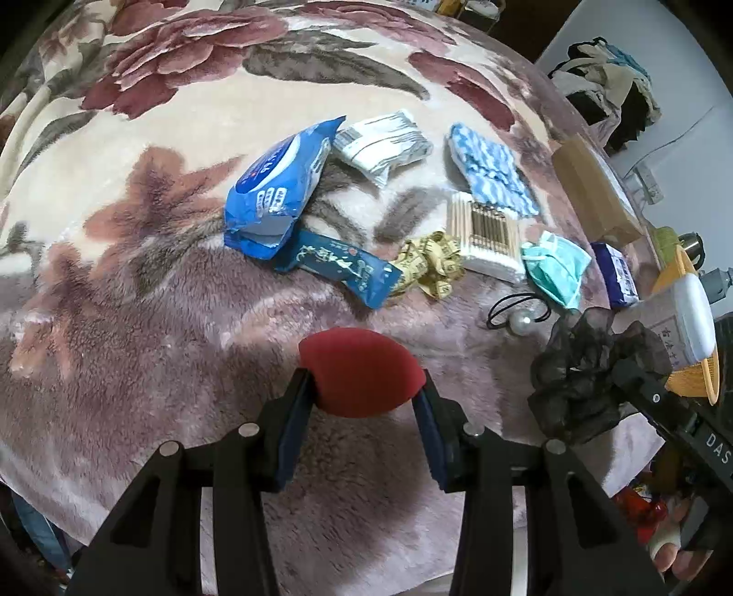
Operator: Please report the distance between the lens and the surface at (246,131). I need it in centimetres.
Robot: About 23.6 centimetres from the camera.
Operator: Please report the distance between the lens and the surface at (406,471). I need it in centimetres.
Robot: About 15.5 centimetres from the camera.
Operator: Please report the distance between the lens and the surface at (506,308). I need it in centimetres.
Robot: About 23.3 centimetres from the camera.
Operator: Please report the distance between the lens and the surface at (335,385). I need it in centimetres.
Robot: About 10.3 centimetres from the camera.
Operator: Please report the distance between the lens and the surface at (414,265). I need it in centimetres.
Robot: About 19.2 centimetres from the camera.
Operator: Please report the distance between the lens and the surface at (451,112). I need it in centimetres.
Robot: About 28.0 centimetres from the camera.
